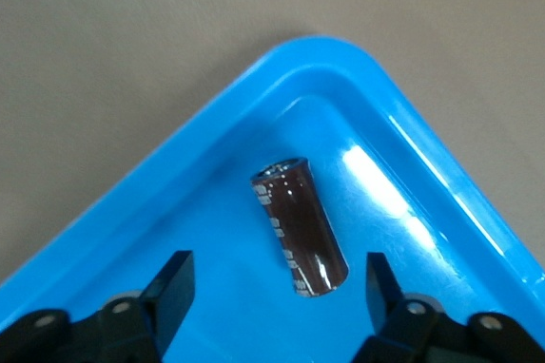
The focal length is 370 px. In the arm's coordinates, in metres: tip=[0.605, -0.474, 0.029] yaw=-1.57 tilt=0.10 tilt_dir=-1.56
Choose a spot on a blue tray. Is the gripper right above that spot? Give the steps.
Blue tray: pixel (309, 67)
Spot straight below the gripper: (277, 251)
Gap right in the picture ~ 0.016 m
Gap up in the picture ~ 0.093 m
Picture right, in the arm's axes = (cos(yaw), sin(yaw)) = (cos(-1.57), sin(-1.57)) = (0.001, -1.000)
Picture up, in the arm's axes = (-sin(yaw), cos(yaw)) = (1.000, 0.001)
Move = gap right * picture right + gap up * picture up = 0.016 * (0.001, -1.000) + 0.093 * (1.000, 0.001) = (0.093, -0.016) m
Goal = tip + move = (0.605, -0.474) + (0.093, -0.016) = (0.698, -0.490) m
Distance to move = sqrt(0.093**2 + (-0.016)**2) = 0.094 m
Lined up (within 0.02 m)? 0.094 >= 0.02, so no
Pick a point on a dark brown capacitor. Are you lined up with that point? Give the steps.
Dark brown capacitor: pixel (300, 225)
Spot straight below the gripper: (277, 251)
Gap right in the picture ~ 0.010 m
Gap up in the picture ~ 0.023 m
Picture right, in the arm's axes = (cos(yaw), sin(yaw)) = (cos(-1.57), sin(-1.57)) = (0.001, -1.000)
Picture up, in the arm's axes = (-sin(yaw), cos(yaw)) = (1.000, 0.001)
Move = gap right * picture right + gap up * picture up = 0.010 * (0.001, -1.000) + 0.023 * (1.000, 0.001) = (0.023, -0.010) m
Goal = tip + move = (0.605, -0.474) + (0.023, -0.010) = (0.628, -0.484) m
Distance to move = sqrt(0.023**2 + (-0.010)**2) = 0.025 m
Lined up (within 0.02 m)? 0.025 >= 0.02, so no
